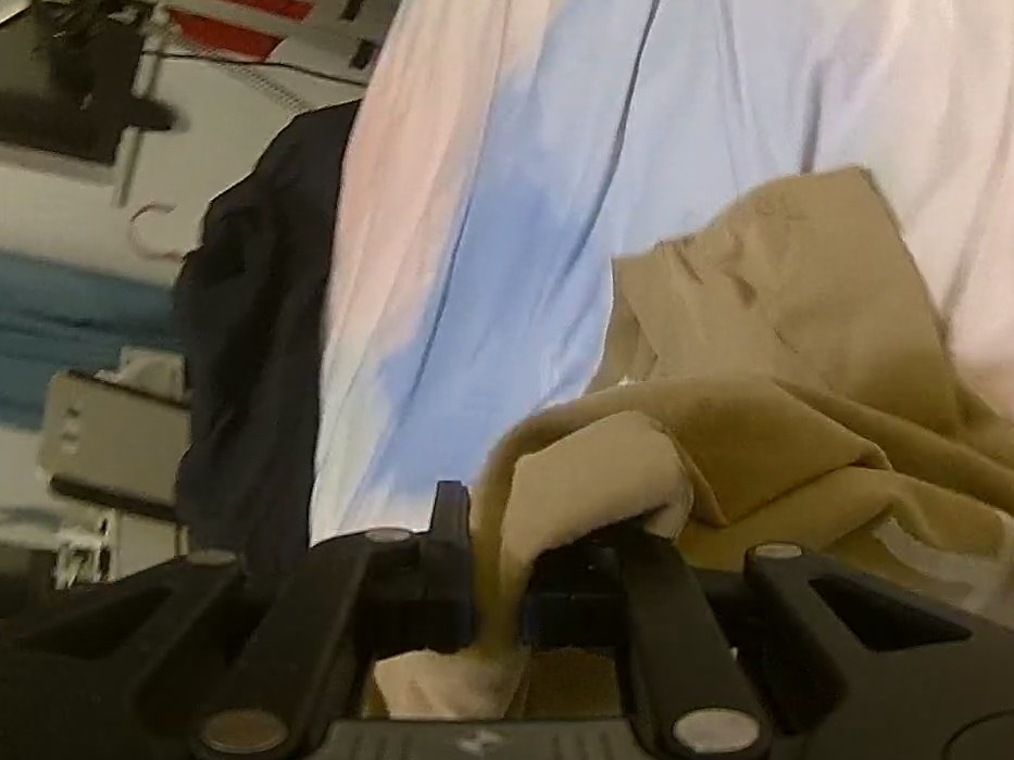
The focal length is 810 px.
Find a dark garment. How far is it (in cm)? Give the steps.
Location: (249, 298)
Opposite edges: (176, 325), (321, 342)
Size in the image = √((321 − 176)² + (342 − 325)²) = 146 px
Real size ≈ 13.8 cm
Depth = focal length × real size ÷ size in the image = 810 × 13.8 ÷ 146 = 76.6 cm
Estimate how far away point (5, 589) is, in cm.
150.6
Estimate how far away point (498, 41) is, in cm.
54.9
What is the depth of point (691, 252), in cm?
31.7
